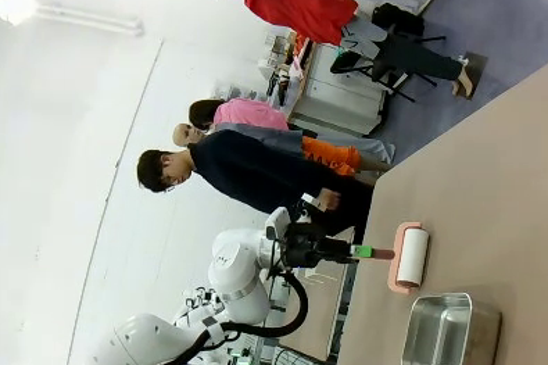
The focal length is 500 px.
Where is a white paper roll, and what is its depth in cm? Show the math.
Location: (409, 274)
Edges: (408, 286), (417, 227)
Size in the image = sqrt((417 - 408)^2 + (286 - 227)^2) = 60 px
True size ≈ 10.8 cm
Depth = focal length * true size / size in the image = 500 * 10.8 / 60 = 90.0 cm
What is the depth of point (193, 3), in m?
4.70
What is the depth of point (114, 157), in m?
5.07
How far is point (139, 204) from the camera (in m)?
5.14
